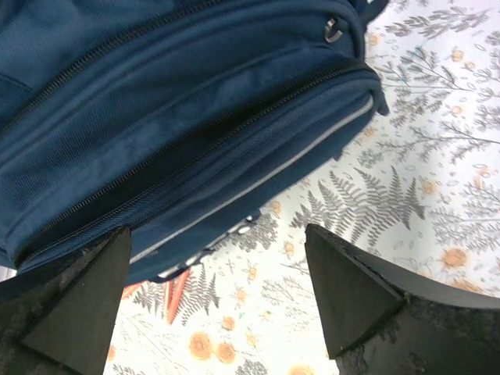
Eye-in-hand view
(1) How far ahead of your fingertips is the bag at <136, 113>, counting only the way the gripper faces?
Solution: 4cm in the pointing direction.
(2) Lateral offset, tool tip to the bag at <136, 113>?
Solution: Something like 4cm left.
